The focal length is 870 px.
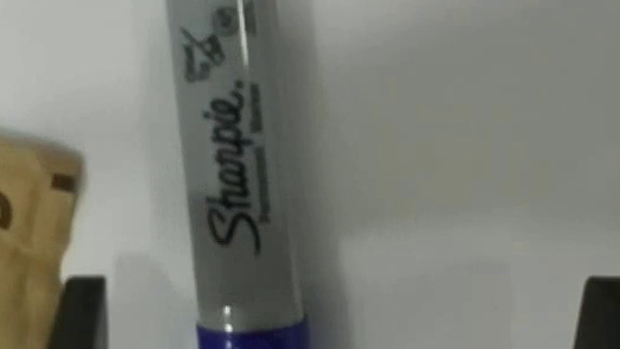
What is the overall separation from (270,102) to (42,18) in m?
0.049

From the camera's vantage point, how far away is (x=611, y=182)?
17.5cm

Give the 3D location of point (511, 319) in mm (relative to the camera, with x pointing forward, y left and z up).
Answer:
(180, -39, -29)

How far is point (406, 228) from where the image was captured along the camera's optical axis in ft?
0.578

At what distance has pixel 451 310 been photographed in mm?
180

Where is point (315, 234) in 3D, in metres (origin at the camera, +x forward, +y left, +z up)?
(0.176, -0.001, -0.012)

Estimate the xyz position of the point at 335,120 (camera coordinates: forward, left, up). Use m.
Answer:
(0.172, -0.004, 0.010)

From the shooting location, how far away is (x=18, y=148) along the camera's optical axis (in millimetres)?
167

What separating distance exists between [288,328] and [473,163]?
0.048 metres

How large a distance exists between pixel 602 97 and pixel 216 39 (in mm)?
73

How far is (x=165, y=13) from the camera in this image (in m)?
0.156

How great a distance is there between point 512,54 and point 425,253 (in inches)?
1.62

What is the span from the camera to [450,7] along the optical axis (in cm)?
16.8

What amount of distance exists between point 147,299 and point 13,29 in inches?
2.40

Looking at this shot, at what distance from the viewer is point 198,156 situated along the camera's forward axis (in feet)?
0.510

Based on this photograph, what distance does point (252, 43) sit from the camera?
153 millimetres

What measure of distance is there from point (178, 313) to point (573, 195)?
0.264 feet

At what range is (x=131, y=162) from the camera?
17.1 centimetres
